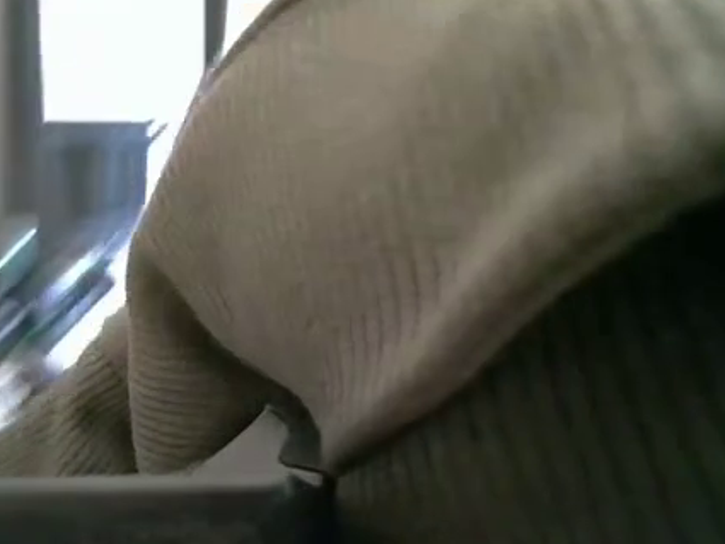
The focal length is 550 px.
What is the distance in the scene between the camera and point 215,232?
0.279ft

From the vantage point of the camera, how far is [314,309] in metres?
0.072

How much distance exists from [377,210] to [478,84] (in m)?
0.018

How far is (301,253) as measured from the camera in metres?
0.073

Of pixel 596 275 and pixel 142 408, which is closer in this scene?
pixel 596 275

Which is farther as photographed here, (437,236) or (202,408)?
(202,408)

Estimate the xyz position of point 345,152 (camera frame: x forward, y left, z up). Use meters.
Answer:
(0.070, 0.002, 0.015)

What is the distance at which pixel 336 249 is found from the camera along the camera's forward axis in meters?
0.069

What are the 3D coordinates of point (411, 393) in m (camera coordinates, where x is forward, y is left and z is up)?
(0.060, -0.005, -0.013)

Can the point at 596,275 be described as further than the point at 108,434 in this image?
No

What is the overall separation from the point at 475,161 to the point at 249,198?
3.3cm

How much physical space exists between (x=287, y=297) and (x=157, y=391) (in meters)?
0.047

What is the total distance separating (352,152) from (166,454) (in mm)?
74

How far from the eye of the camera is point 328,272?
7.0 centimetres

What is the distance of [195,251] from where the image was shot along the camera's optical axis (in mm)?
88

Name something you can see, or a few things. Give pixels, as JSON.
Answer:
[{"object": "dark olive-brown garment", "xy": [273, 387]}]

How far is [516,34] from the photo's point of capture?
0.062 metres

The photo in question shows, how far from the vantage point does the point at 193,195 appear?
0.087 m
